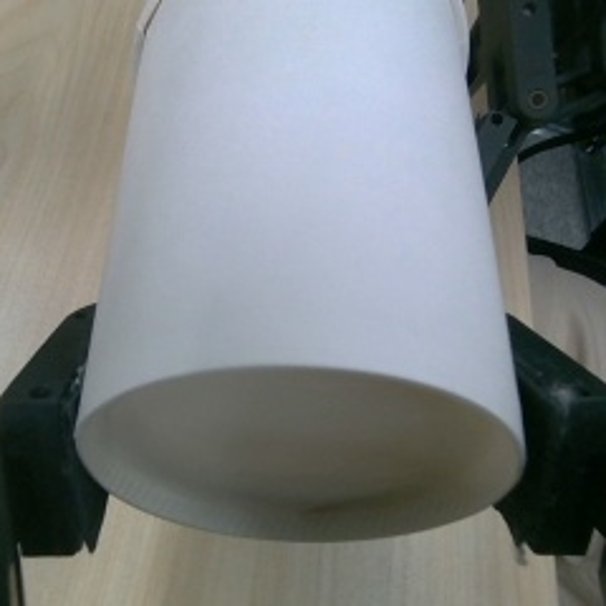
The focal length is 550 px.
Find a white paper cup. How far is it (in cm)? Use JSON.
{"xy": [352, 326], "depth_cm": 5.8}
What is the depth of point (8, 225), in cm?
20.5
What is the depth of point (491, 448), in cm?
7.0
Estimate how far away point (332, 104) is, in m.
0.068
